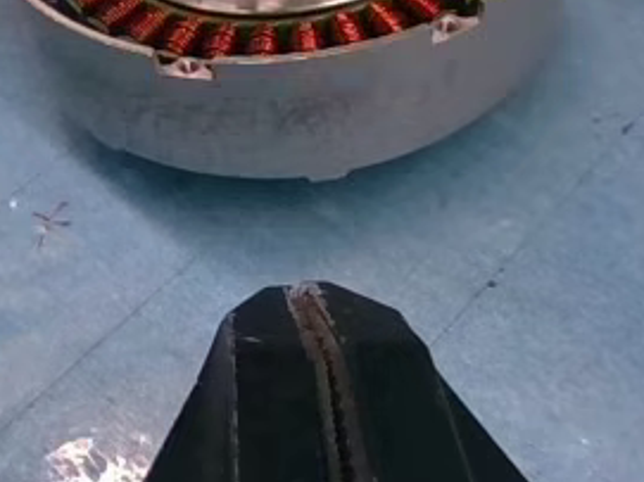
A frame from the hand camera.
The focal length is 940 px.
Which of these is closer to the viewer: the point at [578, 27] or the point at [345, 1]?
the point at [345, 1]
What depth would a depth sensor at the camera report for the motor housing at [298, 10], in centimeters?
14.0 centimeters
How far does the point at [436, 236] lie from the point of view of this shot, in centimeters?
15.3 centimeters
Checking: how far is the point at [105, 395] from my camera right now, in centimeters?
13.9 centimeters
